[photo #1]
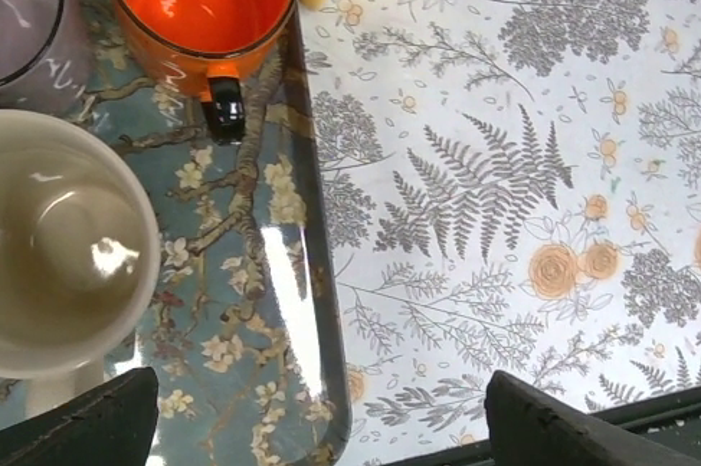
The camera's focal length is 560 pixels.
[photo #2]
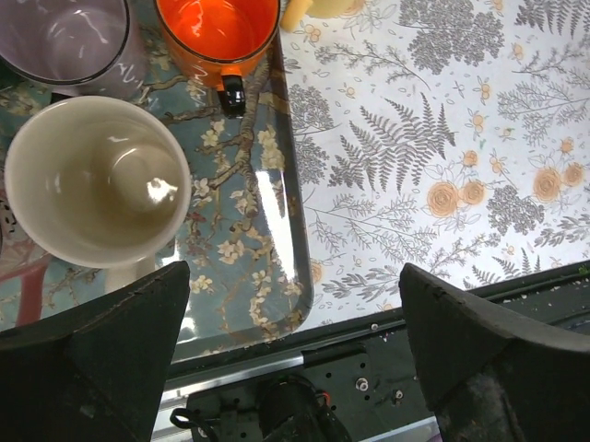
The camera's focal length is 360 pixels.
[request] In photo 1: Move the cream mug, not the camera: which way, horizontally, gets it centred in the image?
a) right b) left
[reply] a) right
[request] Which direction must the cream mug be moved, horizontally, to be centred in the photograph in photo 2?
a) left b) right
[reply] b) right
